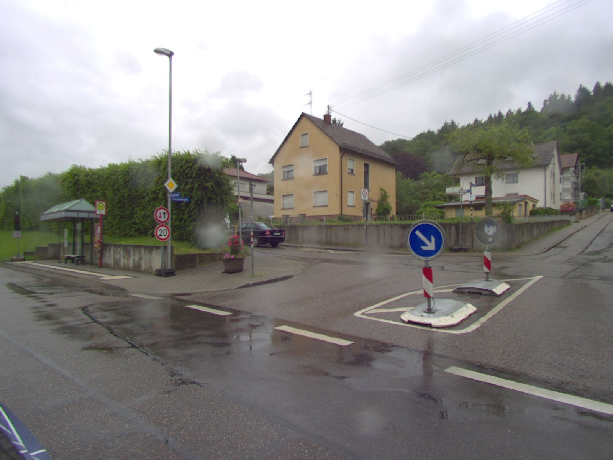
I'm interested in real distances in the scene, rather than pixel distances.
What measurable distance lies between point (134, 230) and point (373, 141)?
17380 mm

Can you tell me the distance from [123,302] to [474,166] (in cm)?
2027

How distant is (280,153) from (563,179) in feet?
197

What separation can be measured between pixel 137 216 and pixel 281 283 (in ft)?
41.4

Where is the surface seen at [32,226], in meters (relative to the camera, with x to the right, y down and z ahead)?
(-23.13, -0.25, 32.42)

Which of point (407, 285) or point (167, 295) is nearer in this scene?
point (407, 285)

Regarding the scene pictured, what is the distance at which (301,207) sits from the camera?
34.9 meters

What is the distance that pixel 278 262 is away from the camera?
1483 centimetres

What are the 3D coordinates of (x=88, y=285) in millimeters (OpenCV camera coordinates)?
(-7428, 1835, 13069)

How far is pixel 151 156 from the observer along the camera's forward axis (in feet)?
58.0

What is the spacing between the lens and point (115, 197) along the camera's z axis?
21.4 meters

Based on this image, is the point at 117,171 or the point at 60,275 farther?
the point at 117,171

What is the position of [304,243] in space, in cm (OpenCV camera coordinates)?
(-12, 84, 2412)

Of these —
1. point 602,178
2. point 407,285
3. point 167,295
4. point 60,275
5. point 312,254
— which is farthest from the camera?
point 602,178

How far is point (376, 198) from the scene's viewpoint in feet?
119

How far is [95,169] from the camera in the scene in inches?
957

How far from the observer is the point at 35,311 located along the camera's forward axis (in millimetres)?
7783

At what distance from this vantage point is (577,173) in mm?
72897

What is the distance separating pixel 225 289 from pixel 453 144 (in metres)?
20.2

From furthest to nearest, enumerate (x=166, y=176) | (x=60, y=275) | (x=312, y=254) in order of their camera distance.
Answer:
(x=312, y=254), (x=166, y=176), (x=60, y=275)

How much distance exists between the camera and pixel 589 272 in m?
10.8

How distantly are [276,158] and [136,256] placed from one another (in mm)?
23476

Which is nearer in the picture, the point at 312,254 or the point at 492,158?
the point at 312,254
